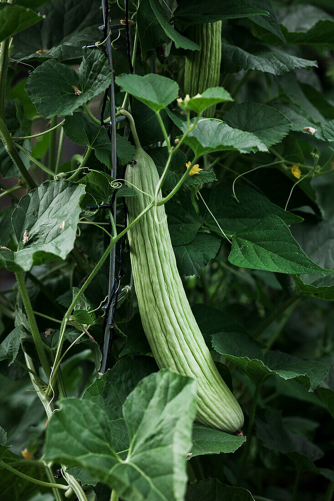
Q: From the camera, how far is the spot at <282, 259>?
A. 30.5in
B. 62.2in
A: A. 30.5in
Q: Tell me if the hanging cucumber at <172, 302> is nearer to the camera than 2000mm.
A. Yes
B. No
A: A. Yes
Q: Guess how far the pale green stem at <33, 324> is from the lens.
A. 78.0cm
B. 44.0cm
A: A. 78.0cm
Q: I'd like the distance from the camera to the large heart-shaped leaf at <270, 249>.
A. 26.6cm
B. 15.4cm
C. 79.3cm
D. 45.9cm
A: C. 79.3cm
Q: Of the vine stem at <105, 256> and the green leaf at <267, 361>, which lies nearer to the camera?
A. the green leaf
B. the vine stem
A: B. the vine stem
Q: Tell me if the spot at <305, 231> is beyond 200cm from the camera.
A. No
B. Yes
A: A. No
